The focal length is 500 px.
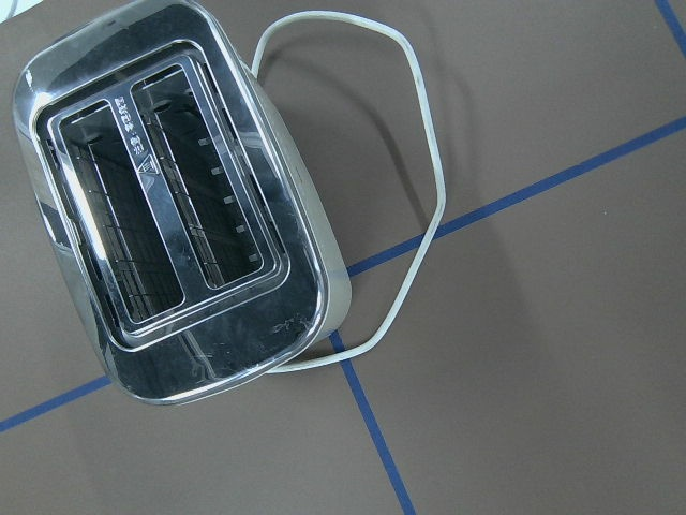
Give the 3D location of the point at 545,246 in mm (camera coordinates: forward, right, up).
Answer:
(456, 185, 12)

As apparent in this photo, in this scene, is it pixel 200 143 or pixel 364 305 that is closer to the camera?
pixel 200 143

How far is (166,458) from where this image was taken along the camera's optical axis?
1.597 ft

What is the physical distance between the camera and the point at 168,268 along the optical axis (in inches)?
15.64

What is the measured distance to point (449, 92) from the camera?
0.476m

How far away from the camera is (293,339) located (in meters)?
0.294

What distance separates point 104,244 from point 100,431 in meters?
0.270

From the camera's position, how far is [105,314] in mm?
309

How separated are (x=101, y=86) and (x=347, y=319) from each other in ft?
0.914

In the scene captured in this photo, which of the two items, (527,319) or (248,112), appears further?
(527,319)

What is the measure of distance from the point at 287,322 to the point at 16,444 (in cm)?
40.0

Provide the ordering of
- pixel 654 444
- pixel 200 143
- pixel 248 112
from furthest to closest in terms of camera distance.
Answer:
pixel 654 444
pixel 200 143
pixel 248 112

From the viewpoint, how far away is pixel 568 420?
44.3 centimetres

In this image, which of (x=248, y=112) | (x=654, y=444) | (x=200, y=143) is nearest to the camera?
(x=248, y=112)

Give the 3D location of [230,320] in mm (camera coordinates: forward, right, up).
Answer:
(297, -67, -36)

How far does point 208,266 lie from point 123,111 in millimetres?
112

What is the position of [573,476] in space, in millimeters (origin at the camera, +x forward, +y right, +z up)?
(440, 205, -193)

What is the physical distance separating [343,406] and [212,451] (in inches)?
5.35

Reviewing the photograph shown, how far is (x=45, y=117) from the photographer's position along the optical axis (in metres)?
0.320

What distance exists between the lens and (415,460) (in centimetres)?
45.8

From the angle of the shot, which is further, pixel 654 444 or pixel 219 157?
pixel 654 444

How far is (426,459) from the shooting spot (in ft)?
1.498

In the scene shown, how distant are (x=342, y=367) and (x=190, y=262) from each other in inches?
8.53
